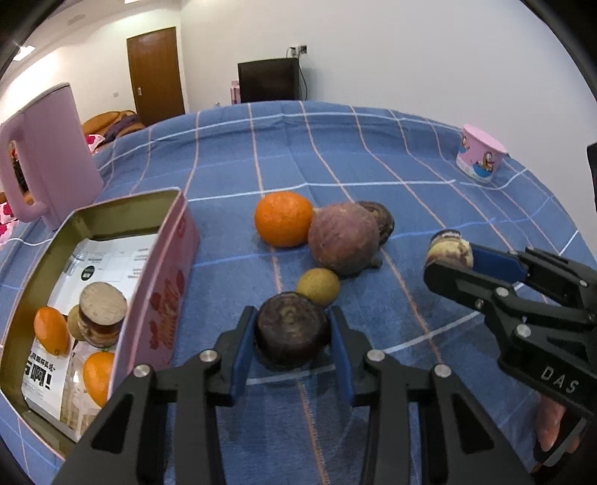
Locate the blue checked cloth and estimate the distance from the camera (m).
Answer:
(336, 157), 0.303 m

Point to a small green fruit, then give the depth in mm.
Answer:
(318, 286), 131 mm

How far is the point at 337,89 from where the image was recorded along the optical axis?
1.16 metres

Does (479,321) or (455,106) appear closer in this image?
(479,321)

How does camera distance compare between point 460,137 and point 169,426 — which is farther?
point 460,137

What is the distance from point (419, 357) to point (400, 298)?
0.147ft

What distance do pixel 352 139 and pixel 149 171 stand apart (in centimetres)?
32.9

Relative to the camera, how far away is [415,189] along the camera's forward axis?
0.25 metres

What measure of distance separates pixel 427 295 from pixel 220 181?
0.802ft

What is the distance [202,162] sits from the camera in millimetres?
292

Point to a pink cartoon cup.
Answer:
[480,159]

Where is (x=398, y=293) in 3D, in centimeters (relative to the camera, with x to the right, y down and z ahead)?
(7.6, 2.8, 14.9)

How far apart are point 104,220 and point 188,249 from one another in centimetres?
11.6

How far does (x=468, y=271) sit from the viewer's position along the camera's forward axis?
9.1 cm

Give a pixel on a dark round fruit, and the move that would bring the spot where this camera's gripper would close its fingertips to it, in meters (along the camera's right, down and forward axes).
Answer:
(292, 333), offset (0.000, 0.002, -0.028)

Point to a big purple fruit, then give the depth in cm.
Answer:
(345, 243), 13.0 cm

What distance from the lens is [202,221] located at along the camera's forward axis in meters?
0.20

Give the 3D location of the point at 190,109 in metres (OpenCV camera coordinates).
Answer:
(-1.829, -2.637, 3.208)

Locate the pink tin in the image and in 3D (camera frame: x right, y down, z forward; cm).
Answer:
(164, 295), at (-7.5, 2.4, 11.9)

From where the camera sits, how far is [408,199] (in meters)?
0.23

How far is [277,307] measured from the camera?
4.28 inches

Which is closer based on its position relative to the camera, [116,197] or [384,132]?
[116,197]

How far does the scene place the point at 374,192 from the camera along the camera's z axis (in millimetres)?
239
